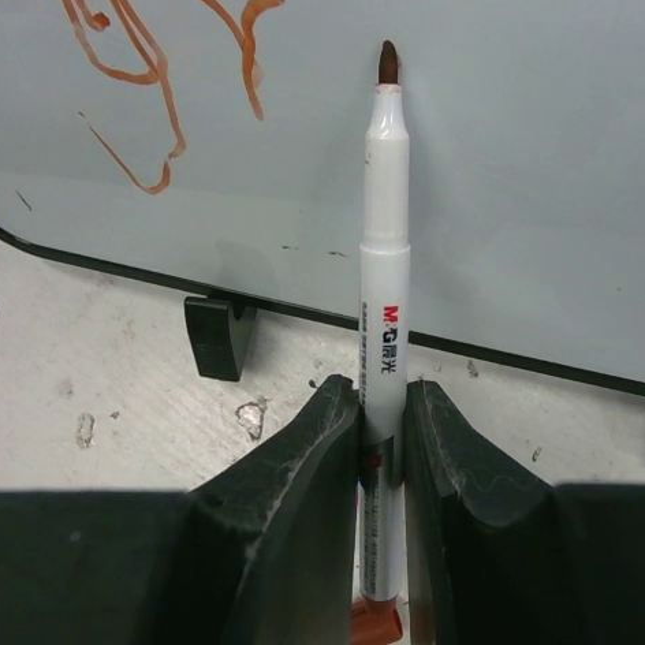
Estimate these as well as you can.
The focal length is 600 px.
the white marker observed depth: 10.2 cm.
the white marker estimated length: 11.8 cm.
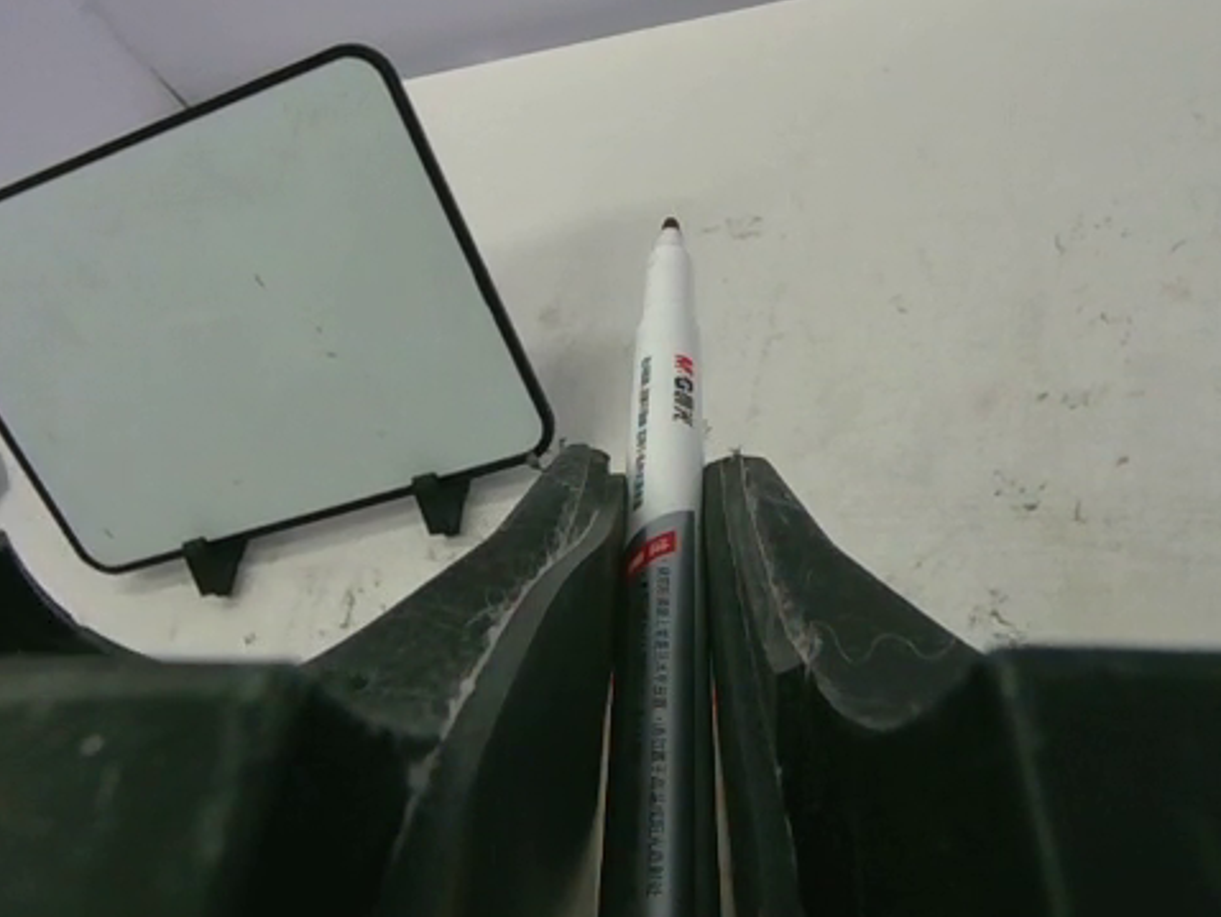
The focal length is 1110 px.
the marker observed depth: 9.5 cm.
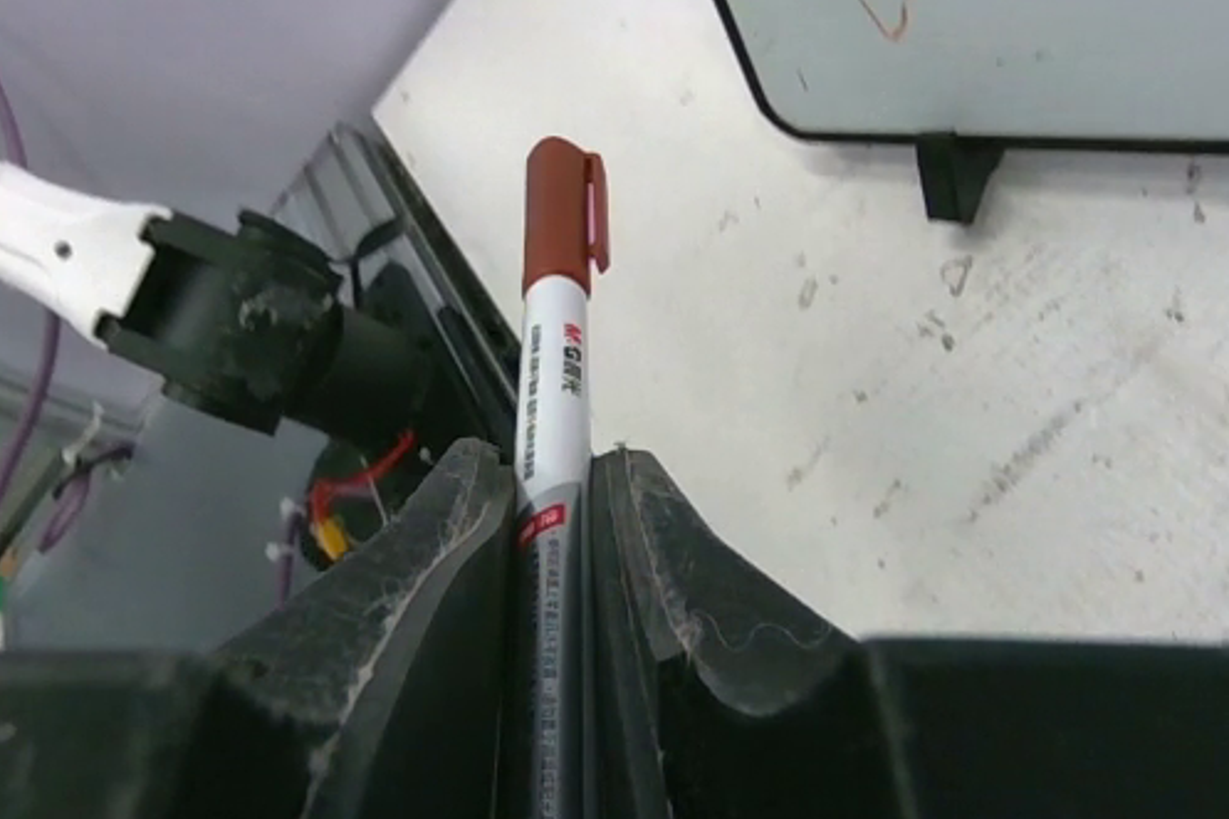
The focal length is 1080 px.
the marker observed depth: 9.6 cm.
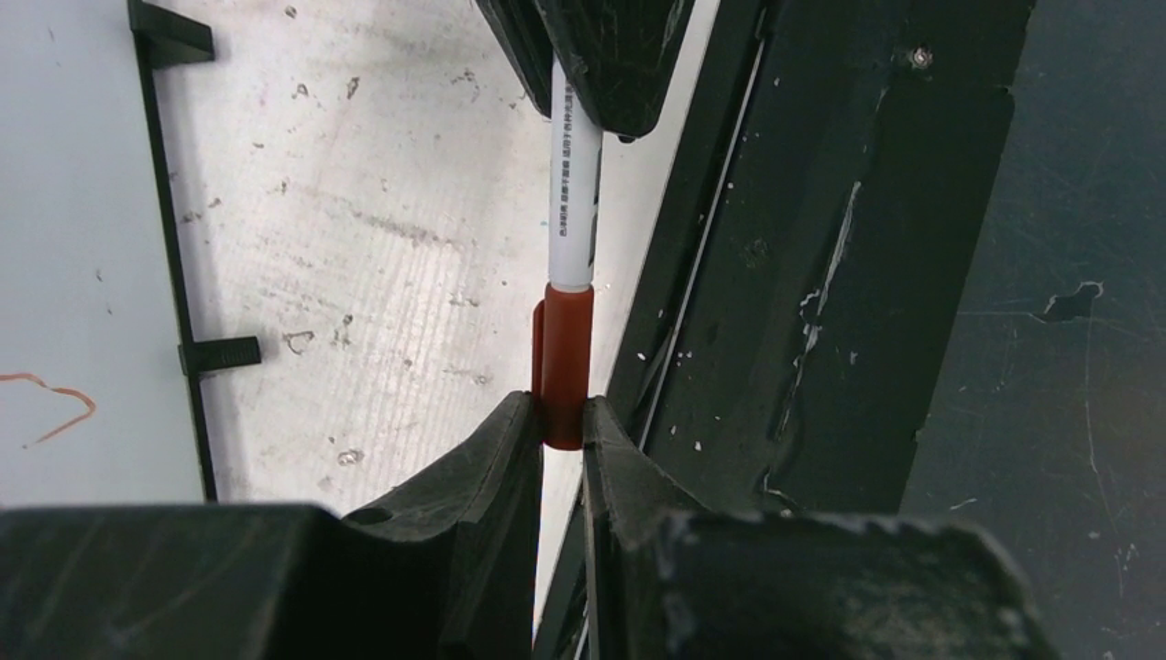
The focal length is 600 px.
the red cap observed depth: 13.3 cm.
